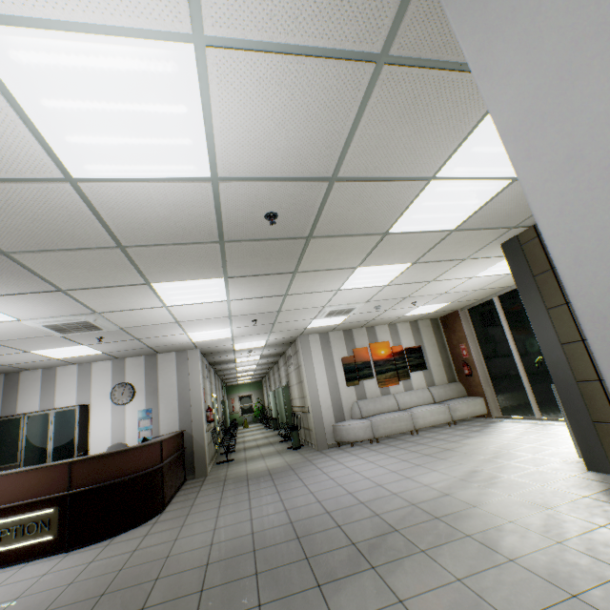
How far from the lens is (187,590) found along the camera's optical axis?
9.34ft

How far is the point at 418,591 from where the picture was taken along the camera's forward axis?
7.54ft

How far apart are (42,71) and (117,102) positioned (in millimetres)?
324

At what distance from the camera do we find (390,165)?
263cm

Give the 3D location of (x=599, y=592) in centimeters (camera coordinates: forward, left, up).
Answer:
(200, -192, -188)

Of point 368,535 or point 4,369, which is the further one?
point 4,369

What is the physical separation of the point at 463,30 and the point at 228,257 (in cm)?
318

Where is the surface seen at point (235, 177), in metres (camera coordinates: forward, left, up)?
(2.47, 0.56, 1.03)

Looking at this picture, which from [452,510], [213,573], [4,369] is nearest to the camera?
[213,573]

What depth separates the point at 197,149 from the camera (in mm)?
2127

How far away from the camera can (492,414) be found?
8.77 m

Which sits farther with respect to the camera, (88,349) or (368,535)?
(88,349)

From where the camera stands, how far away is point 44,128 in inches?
70.9

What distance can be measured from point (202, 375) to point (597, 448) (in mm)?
8668

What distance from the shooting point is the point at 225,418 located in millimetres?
18500

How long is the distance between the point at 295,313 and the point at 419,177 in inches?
170

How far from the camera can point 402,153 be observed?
2518 mm

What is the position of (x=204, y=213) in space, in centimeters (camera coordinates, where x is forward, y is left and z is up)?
(282, 93, 85)

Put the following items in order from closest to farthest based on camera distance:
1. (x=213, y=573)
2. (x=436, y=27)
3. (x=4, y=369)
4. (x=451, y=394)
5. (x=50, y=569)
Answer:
(x=436, y=27) < (x=213, y=573) < (x=50, y=569) < (x=4, y=369) < (x=451, y=394)

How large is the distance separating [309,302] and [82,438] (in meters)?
6.35

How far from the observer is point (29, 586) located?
3.48 metres

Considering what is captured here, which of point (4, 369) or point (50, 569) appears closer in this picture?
point (50, 569)

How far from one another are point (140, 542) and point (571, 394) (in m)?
6.15
